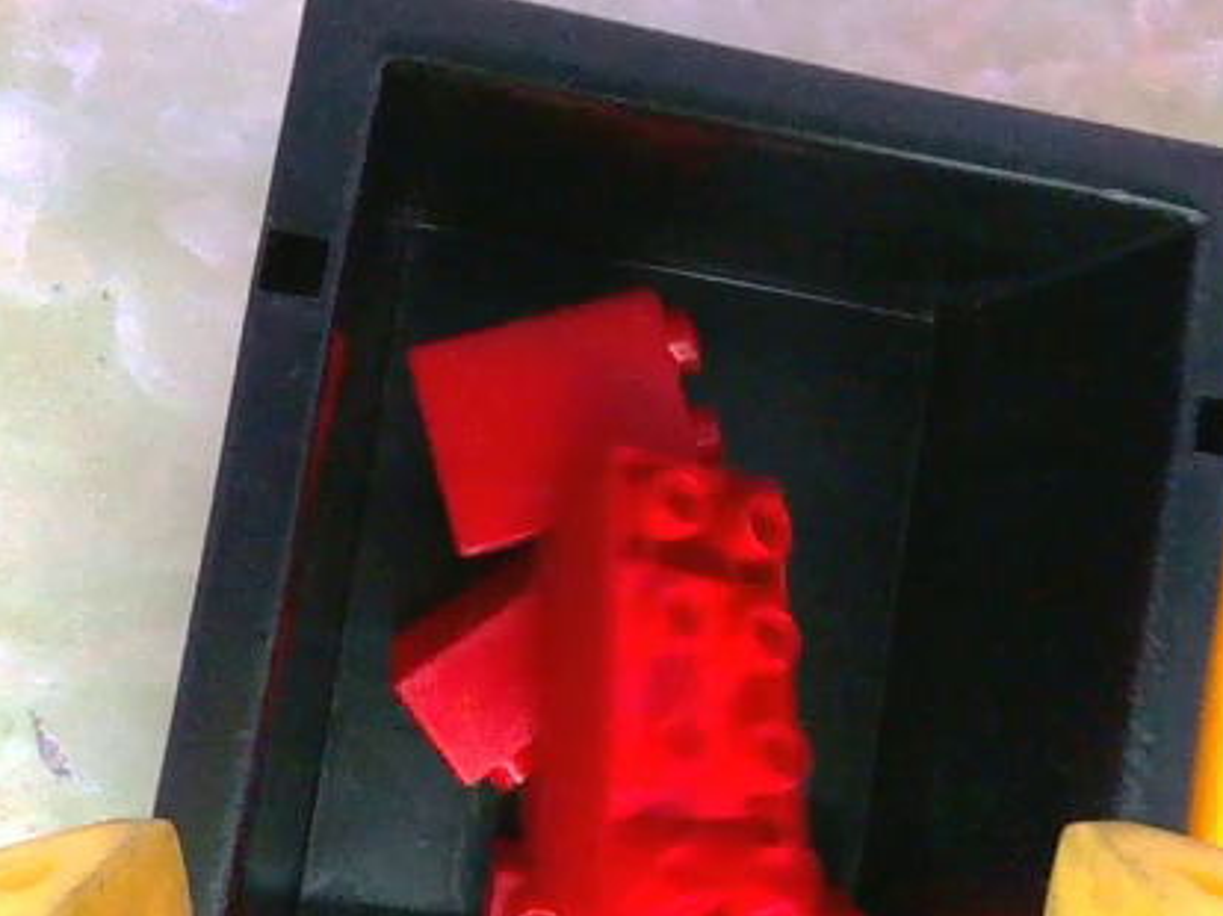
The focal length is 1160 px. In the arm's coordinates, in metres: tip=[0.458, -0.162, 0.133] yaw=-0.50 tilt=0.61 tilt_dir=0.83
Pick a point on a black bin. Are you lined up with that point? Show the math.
Black bin: pixel (264, 477)
Spot straight below the gripper: (532, 689)
Error right in the image ≈ -0.034 m
Error up in the image ≈ 0.028 m
Image right, in the arm's axes = (cos(yaw), sin(yaw)) = (cos(-0.50), sin(-0.50)) = (0.878, -0.479)
Image up, in the arm's axes = (-sin(yaw), cos(yaw)) = (0.479, 0.878)
Move = error right × image right + error up × image up = -0.034 × (0.878, -0.479) + 0.028 × (0.479, 0.878) = (-0.016, 0.041) m
Goal = tip + move = (0.458, -0.162) + (-0.016, 0.041) = (0.442, -0.121) m
Length of the move = √((-0.016)² + 0.041²) = 0.044 m
Lined up (within 0.02 m)? 0.044 ≥ 0.02, so no
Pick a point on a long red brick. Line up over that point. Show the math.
Long red brick: pixel (677, 687)
Spot straight below the gripper: (532, 689)
Error right in the image ≈ 0.020 m
Error up in the image ≈ 0.002 m
Image right, in the arm's axes = (cos(yaw), sin(yaw)) = (cos(-0.50), sin(-0.50)) = (0.878, -0.479)
Image up, in the arm's axes = (-sin(yaw), cos(yaw)) = (0.479, 0.878)
Move = error right × image right + error up × image up = 0.020 × (0.878, -0.479) + 0.002 × (0.479, 0.878) = (0.019, -0.008) m
Goal = tip + move = (0.458, -0.162) + (0.019, -0.008) = (0.477, -0.170) m
Length of the move = √(0.019² + (-0.008)²) = 0.021 m
Lined up before the move (within 0.02 m)? 0.021 ≥ 0.02, so no
